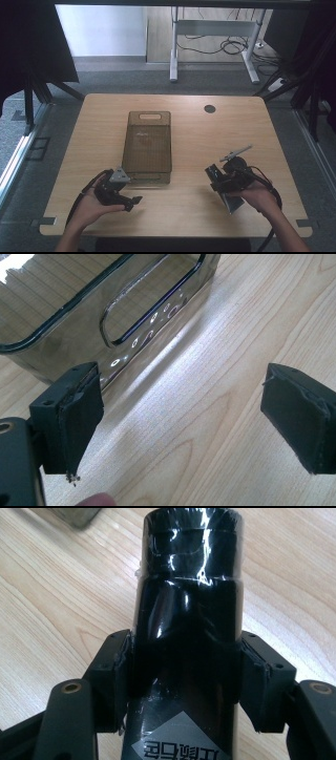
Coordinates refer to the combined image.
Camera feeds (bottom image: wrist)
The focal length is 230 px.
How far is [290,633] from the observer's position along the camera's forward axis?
0.172 metres

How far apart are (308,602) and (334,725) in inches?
5.72

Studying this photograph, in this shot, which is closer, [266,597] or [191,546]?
[191,546]

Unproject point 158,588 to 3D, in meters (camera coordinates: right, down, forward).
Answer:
(-0.003, -0.015, 0.077)

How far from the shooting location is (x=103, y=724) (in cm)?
7.2

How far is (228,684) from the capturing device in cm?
8.0

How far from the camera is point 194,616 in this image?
2.95 inches

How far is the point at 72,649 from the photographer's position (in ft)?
0.604

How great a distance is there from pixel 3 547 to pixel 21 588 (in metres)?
0.048

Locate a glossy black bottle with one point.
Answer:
[186, 613]

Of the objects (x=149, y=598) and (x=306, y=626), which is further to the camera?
(x=306, y=626)

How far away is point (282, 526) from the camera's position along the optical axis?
0.187m

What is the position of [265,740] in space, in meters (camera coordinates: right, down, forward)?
(0.068, 0.075, 0.161)

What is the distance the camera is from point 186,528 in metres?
0.074

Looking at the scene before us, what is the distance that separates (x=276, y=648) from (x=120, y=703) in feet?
0.446

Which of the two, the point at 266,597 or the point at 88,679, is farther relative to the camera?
the point at 266,597

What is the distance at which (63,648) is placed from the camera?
18.5 cm
